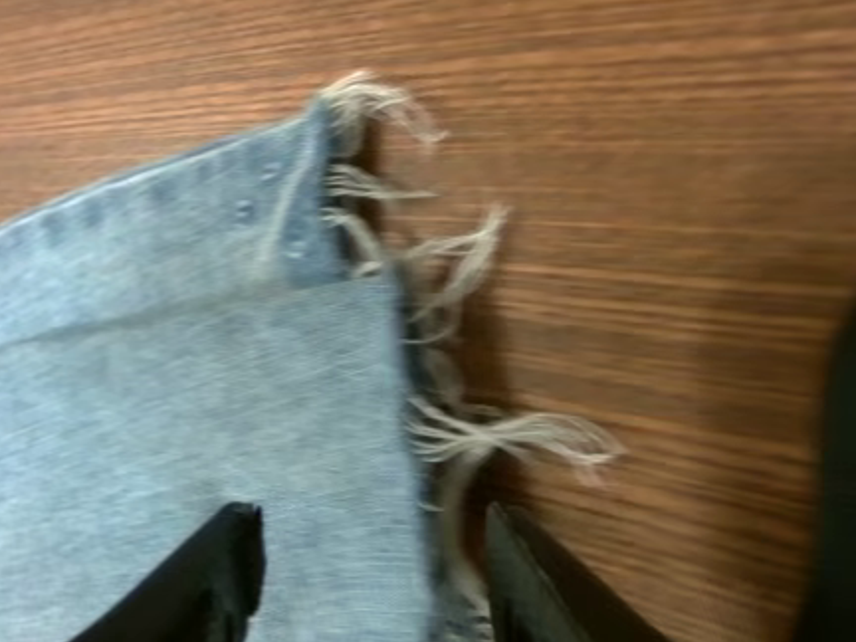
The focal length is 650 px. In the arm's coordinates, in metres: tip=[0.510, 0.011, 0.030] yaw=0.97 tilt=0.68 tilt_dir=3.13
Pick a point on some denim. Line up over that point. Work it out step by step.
Denim: pixel (123, 369)
Where the gripper would land: (455, 493)
Gap right in the image ≈ -0.095 m
Gap up in the image ≈ 0.025 m
Image right, in the arm's axes = (cos(yaw), sin(yaw)) = (cos(0.97), sin(0.97)) = (0.565, 0.825)
Image up, in the arm's axes = (-sin(yaw), cos(yaw)) = (-0.825, 0.565)
Move = gap right × image right + gap up × image up = -0.095 × (0.565, 0.825) + 0.025 × (-0.825, 0.565) = (-0.074, -0.064) m
New position = tip + move = (0.510, 0.011) + (-0.074, -0.064) = (0.436, -0.053) m
Length of the move = √((-0.074)² + (-0.064)²) = 0.098 m
Lined up to begin with (within 0.02 m)? 0.098 ≥ 0.02, so no
